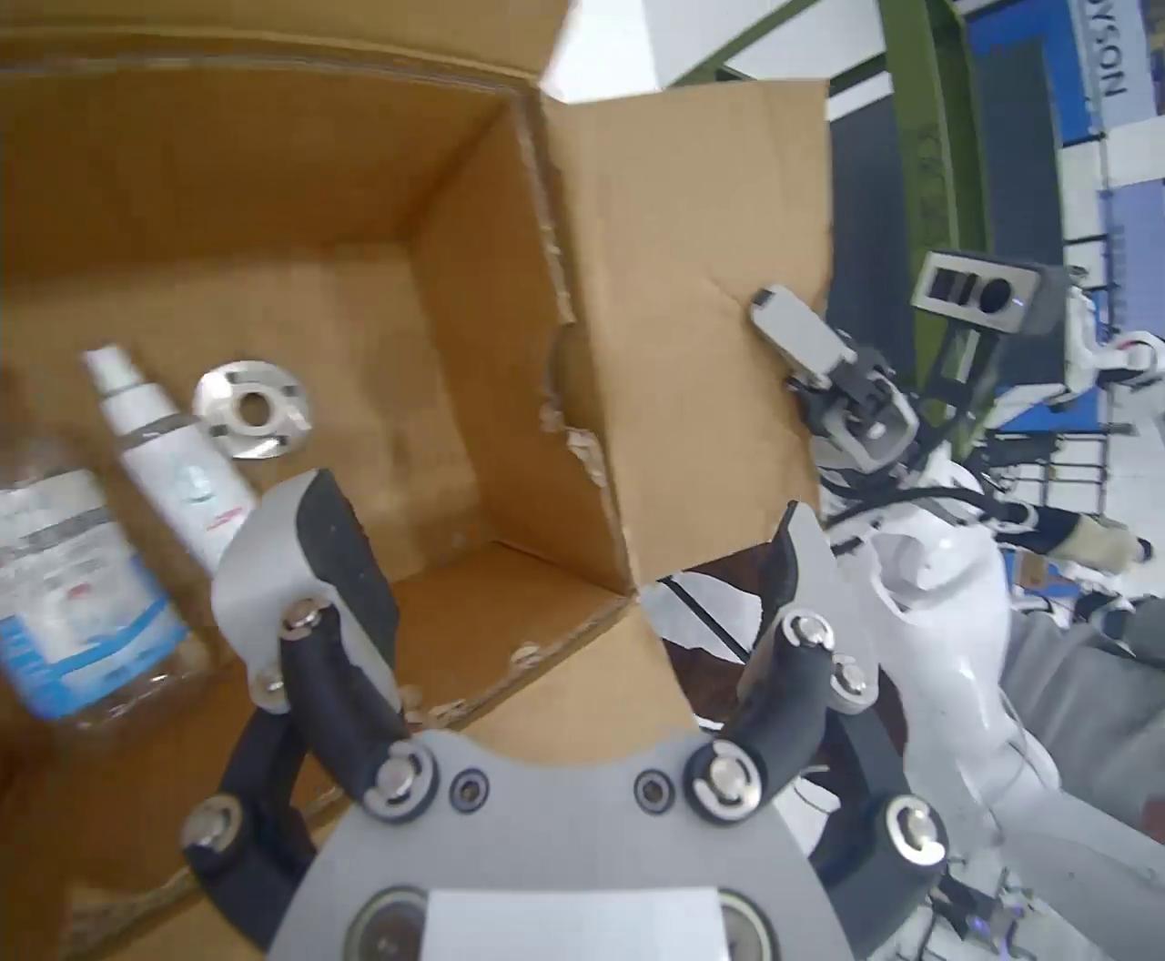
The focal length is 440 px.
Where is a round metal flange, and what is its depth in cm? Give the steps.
Location: (252, 405)
Edges: (235, 361), (267, 458)
Span in the image = sqrt((267 - 235)**2 + (458 - 361)**2) = 102 px
Actual span ~ 4.9 cm
Distance = focal length * actual span / span in the image = 440 * 4.9 / 102 = 21.1 cm
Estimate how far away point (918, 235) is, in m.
0.587
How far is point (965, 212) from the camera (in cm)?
69.6
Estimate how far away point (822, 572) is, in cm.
9.4
